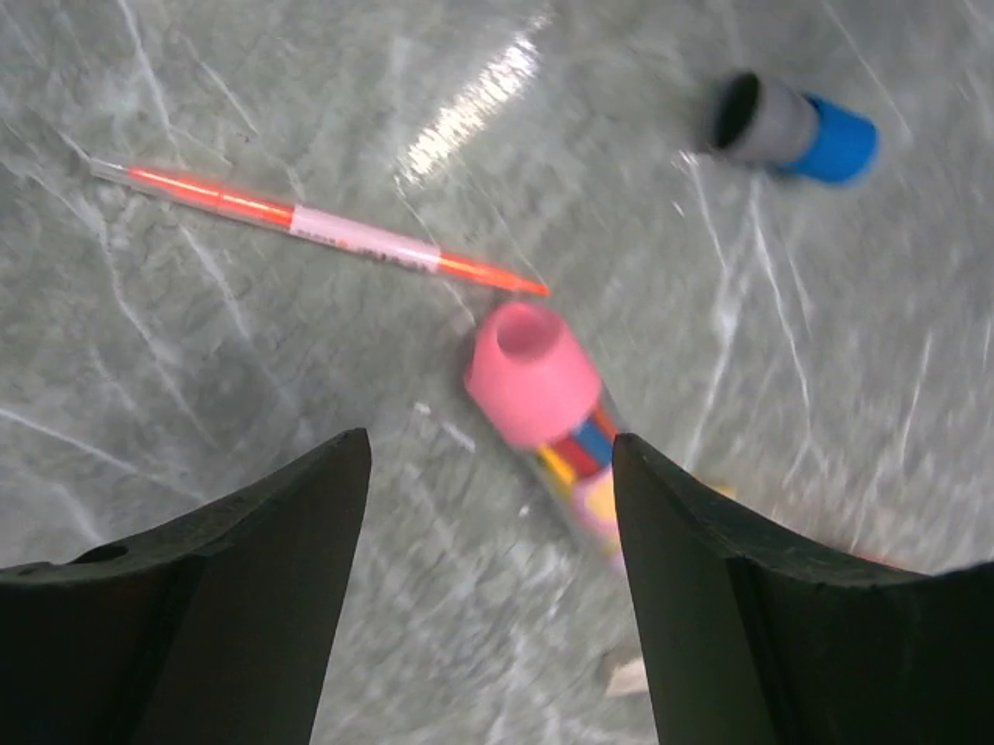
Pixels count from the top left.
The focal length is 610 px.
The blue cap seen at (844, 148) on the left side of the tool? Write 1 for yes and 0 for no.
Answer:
0
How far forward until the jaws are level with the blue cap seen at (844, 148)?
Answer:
approximately 5 in
